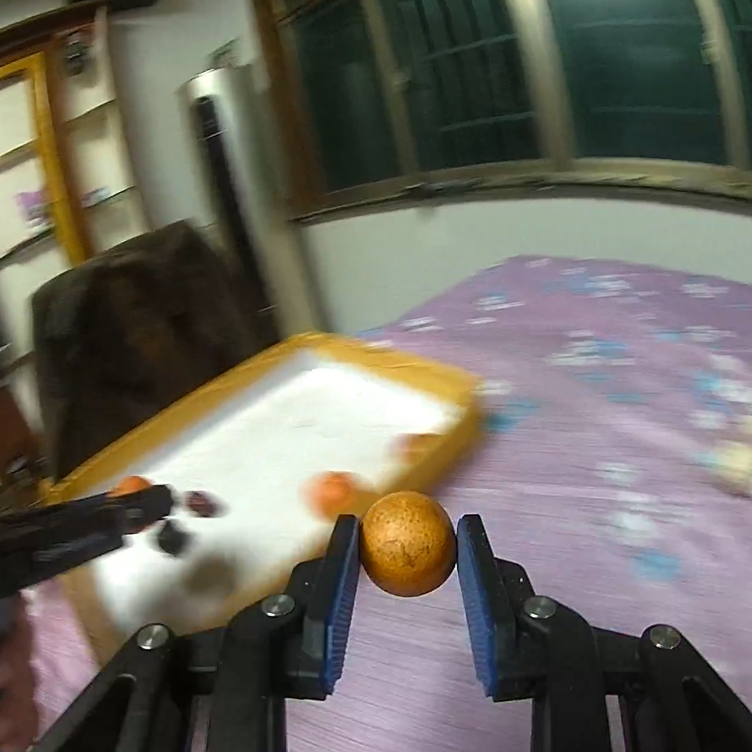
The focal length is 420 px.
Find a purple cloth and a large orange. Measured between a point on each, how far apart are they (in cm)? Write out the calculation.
Purple cloth: pixel (616, 371), depth ~ 35.7 cm
Large orange: pixel (408, 537), depth ~ 10.9 cm
Offset across the image ~ 21.2 cm
Depth offset = 35.7 - 10.9 = 24.8 cm
Distance = sqrt(offset across the image**2 + depth offset**2) = sqrt(21.2**2 + 24.8**2) = 32.6 cm
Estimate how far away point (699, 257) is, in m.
0.966
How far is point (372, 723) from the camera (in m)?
0.156
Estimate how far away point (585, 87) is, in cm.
98.0
